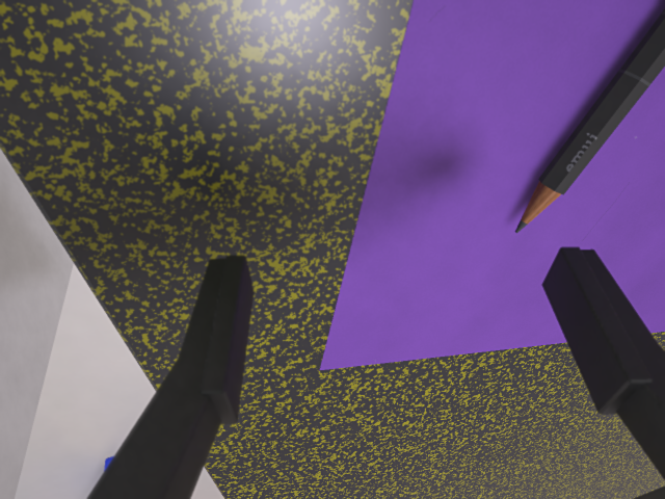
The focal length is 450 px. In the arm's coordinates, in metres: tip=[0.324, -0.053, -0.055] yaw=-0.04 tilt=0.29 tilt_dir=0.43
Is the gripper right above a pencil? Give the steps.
Pencil: pixel (601, 121)
Spot straight below the gripper: (354, 196)
Error right in the picture ≈ 0.081 m
Error up in the picture ≈ 0.018 m
Picture right, in the arm's axes = (cos(yaw), sin(yaw)) = (cos(-0.04), sin(-0.04)) = (0.999, -0.040)
Picture up, in the arm's axes = (-sin(yaw), cos(yaw)) = (0.040, 0.999)
Move = error right × picture right + error up × picture up = 0.081 × (0.999, -0.040) + 0.018 × (0.040, 0.999) = (0.082, 0.015) m
Goal = tip + move = (0.324, -0.053) + (0.082, 0.015) = (0.406, -0.038) m
Distance to move = √(0.082² + 0.015²) = 0.083 m
Lined up (within 0.02 m)? 0.083 ≥ 0.02, so no
